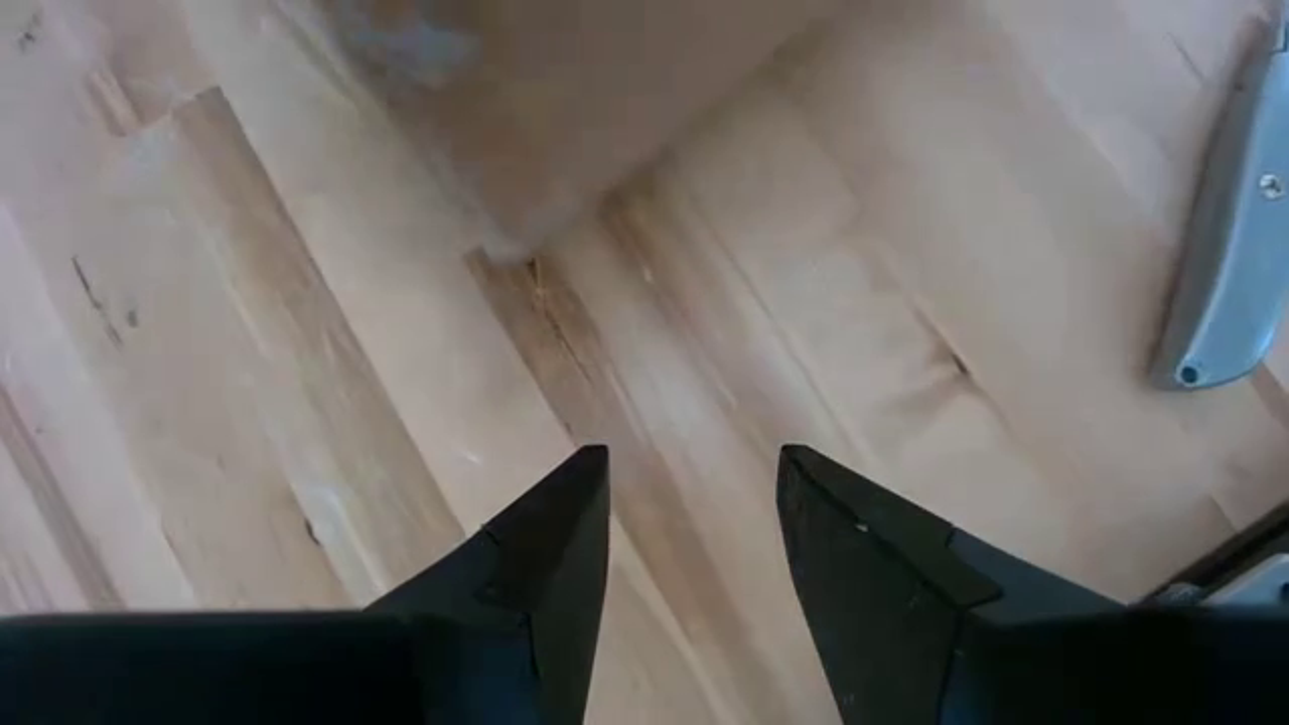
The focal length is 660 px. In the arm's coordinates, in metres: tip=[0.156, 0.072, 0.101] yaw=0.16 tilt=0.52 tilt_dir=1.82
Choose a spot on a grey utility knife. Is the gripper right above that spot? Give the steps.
Grey utility knife: pixel (1233, 284)
Going straight down, the gripper lands at: (689, 472)
Offset right in the picture ≈ 0.181 m
Offset up in the picture ≈ 0.062 m
Picture right, in the arm's axes = (cos(yaw), sin(yaw)) = (cos(0.16), sin(0.16)) = (0.987, 0.159)
Picture up, in the arm's axes = (-sin(yaw), cos(yaw)) = (-0.159, 0.987)
Move = offset right × picture right + offset up × picture up = 0.181 × (0.987, 0.159) + 0.062 × (-0.159, 0.987) = (0.169, 0.090) m
New position = tip + move = (0.156, 0.072) + (0.169, 0.090) = (0.325, 0.162) m
Length of the move = √(0.169² + 0.090²) = 0.191 m
Lined up (within 0.02 m)? 0.191 ≥ 0.02, so no
